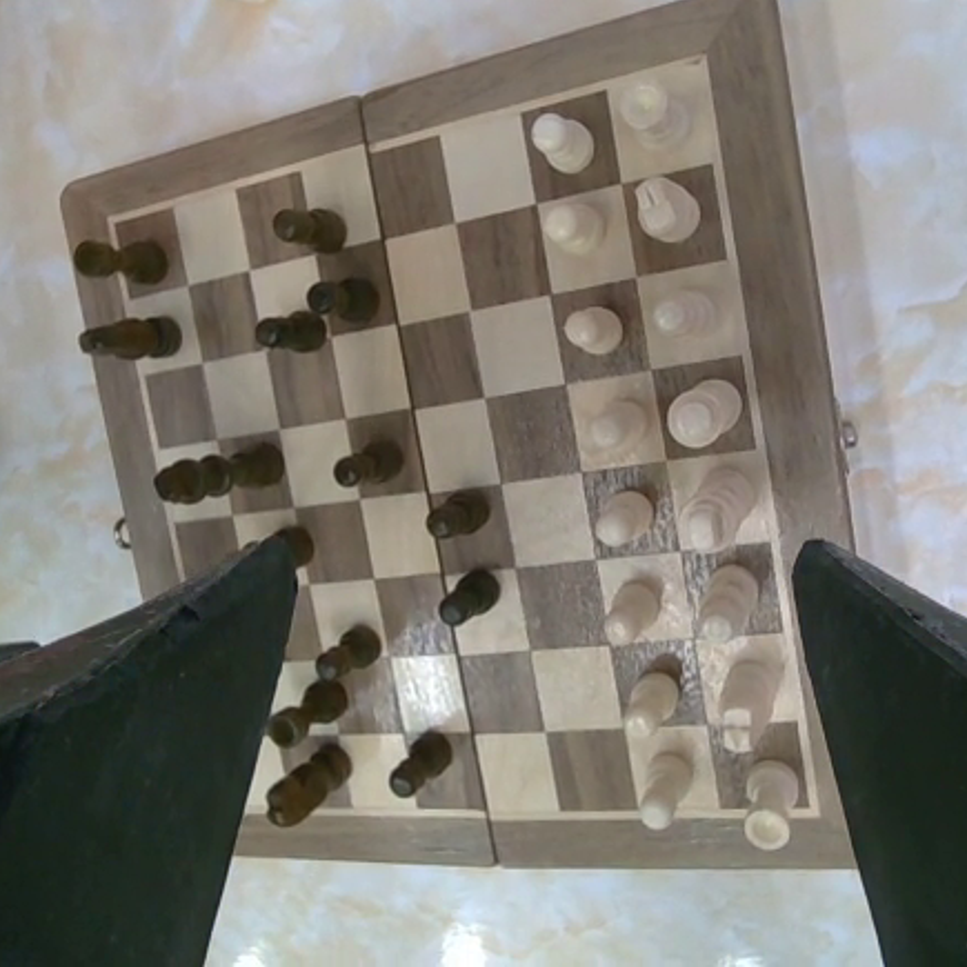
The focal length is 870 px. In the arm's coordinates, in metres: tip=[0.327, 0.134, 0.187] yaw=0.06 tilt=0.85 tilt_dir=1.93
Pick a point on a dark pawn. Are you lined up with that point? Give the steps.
Dark pawn: pixel (474, 594)
Going straight down, the gripper lands at: (691, 471)
Offset right in the picture ≈ -0.072 m
Offset up in the picture ≈ -0.045 m
Picture right, in the arm's axes = (cos(yaw), sin(yaw)) = (cos(0.06), sin(0.06)) = (0.998, 0.060)
Picture up, in the arm's axes = (-sin(yaw), cos(yaw)) = (-0.060, 0.998)
Move = offset right × picture right + offset up × picture up = -0.072 × (0.998, 0.060) + (-0.045) × (-0.060, 0.998) = (-0.069, -0.049) m
Goal = tip + move = (0.327, 0.134) + (-0.069, -0.049) = (0.258, 0.085) m
Distance to move = √((-0.069)² + (-0.049)²) = 0.085 m
Lined up (within 0.02 m)? 0.085 ≥ 0.02, so no
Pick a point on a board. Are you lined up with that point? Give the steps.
Board: pixel (465, 372)
Going straight down, the gripper lands at: (691, 471)
Offset right in the picture ≈ -0.080 m
Offset up in the picture ≈ 0.032 m
Picture right, in the arm's axes = (cos(yaw), sin(yaw)) = (cos(0.06), sin(0.06)) = (0.998, 0.060)
Picture up, in the arm's axes = (-sin(yaw), cos(yaw)) = (-0.060, 0.998)
Move = offset right × picture right + offset up × picture up = -0.080 × (0.998, 0.060) + 0.032 × (-0.060, 0.998) = (-0.082, 0.027) m
Goal = tip + move = (0.327, 0.134) + (-0.082, 0.027) = (0.245, 0.161) m
Distance to move = √((-0.082)² + 0.027²) = 0.086 m
Lined up (within 0.02 m)? 0.086 ≥ 0.02, so no
